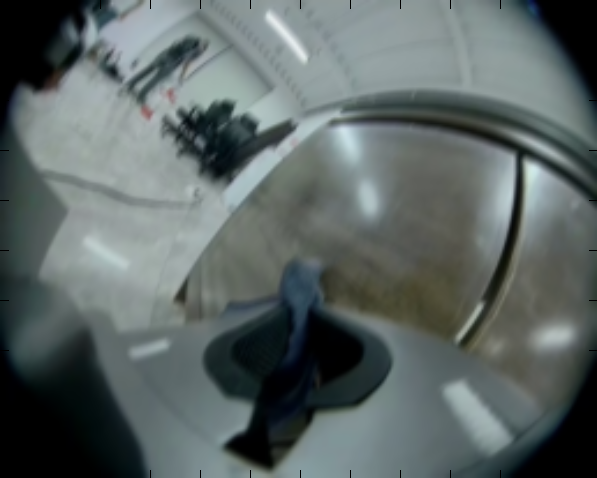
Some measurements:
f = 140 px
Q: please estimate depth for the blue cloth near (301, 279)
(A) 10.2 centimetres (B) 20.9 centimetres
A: A
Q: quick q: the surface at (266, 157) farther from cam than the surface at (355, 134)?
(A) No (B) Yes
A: B
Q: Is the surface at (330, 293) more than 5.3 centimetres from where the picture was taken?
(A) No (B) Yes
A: B
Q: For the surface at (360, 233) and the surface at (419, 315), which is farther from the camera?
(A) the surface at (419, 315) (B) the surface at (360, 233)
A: B
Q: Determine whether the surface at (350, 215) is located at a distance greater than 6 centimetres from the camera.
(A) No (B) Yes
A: B
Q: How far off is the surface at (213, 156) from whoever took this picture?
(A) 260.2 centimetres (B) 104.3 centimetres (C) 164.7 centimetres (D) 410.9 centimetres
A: C
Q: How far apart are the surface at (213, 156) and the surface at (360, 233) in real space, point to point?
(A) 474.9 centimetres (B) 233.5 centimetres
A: B
